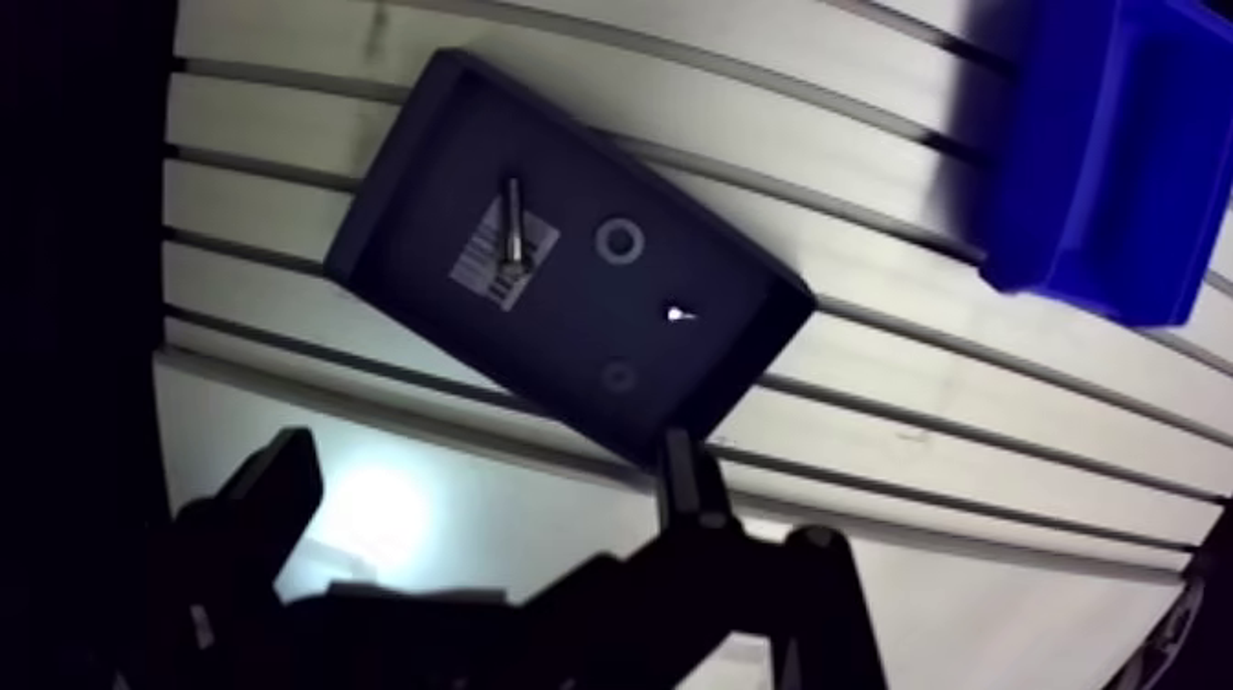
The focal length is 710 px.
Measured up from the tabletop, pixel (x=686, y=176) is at 0.0 in.
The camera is 13.2 in above the tabletop.
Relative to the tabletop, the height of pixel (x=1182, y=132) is 1.5 in.
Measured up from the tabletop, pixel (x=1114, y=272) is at 0.7 in.
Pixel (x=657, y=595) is 10.2 in above the tabletop.
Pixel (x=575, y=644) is 10.7 in above the tabletop.
